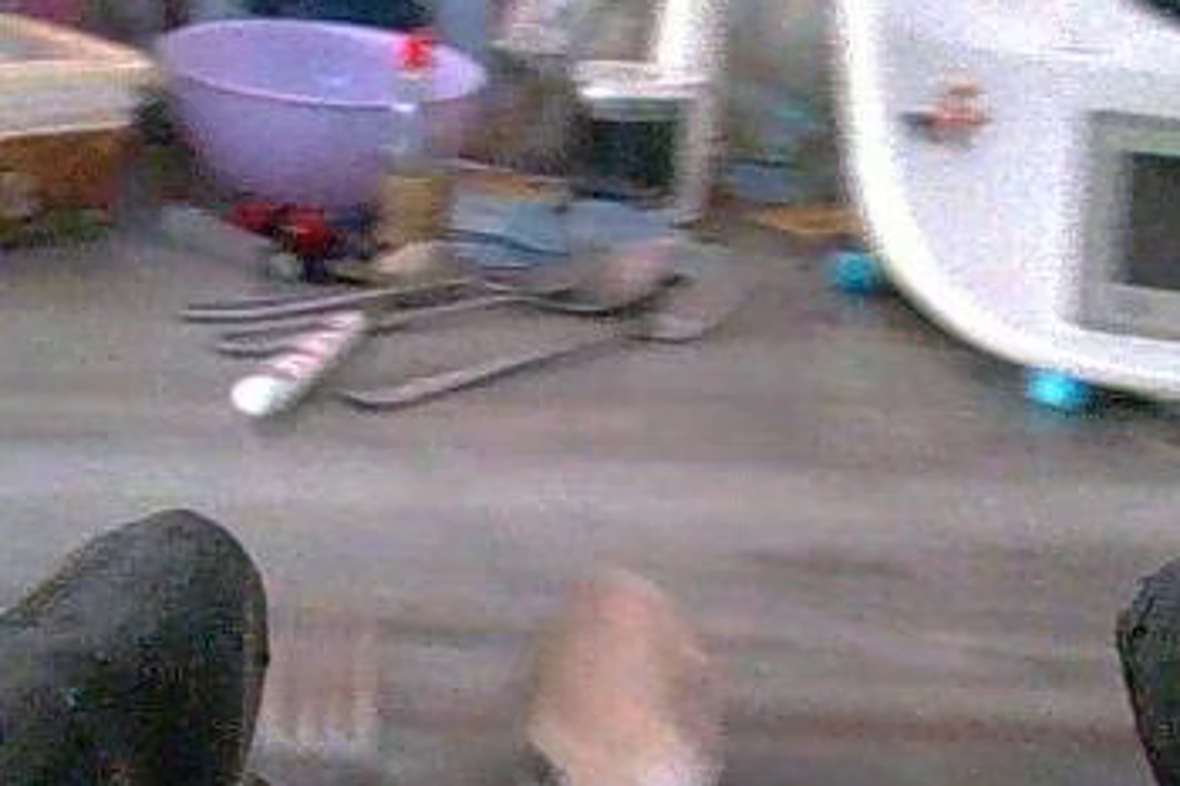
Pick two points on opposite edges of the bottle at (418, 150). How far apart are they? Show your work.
Actual size ~ 7.9 cm
Endpoints: (411, 240), (428, 35)
Size in the image = sqrt((428 - 411)**2 + (240 - 35)**2) = 206 px
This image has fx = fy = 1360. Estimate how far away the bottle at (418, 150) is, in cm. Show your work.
Distance from the camera = focal length * actual size / size in the image = 1360 * 7.9 / 206 = 52.2 cm
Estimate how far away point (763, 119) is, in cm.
69.8
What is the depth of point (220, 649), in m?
0.092
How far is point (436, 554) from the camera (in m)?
0.341
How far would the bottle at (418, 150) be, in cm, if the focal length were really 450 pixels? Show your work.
Distance from the camera = focal length * actual size / size in the image = 450 * 7.9 / 206 = 17.3 cm
